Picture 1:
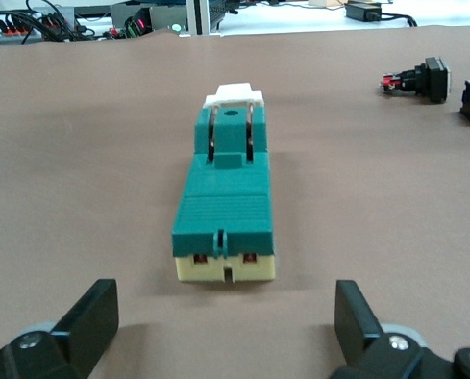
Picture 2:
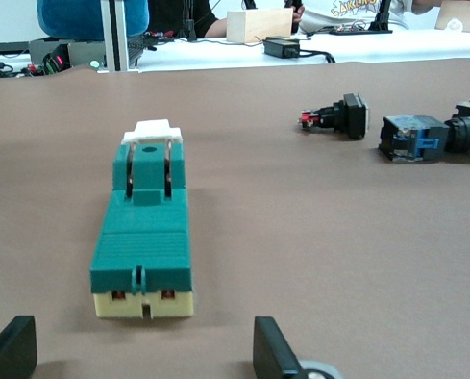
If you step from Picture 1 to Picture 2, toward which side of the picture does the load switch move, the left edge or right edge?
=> Left edge.
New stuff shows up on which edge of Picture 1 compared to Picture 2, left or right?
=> Left.
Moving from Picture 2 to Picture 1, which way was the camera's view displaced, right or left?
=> Left.
